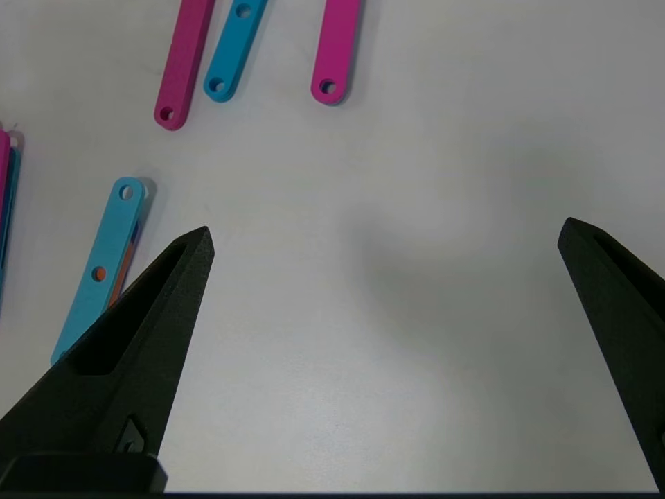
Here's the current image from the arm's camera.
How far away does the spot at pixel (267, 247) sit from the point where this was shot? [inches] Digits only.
10.3

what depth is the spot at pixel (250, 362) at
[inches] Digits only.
9.9

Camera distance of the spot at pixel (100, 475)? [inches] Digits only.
2.4

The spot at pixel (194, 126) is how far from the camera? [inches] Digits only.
11.1

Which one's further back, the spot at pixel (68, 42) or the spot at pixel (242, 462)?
spot at pixel (68, 42)

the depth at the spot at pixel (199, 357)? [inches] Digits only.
10.1

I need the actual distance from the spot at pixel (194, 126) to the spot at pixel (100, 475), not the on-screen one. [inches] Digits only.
9.9

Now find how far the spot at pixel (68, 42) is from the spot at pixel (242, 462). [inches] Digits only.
11.5

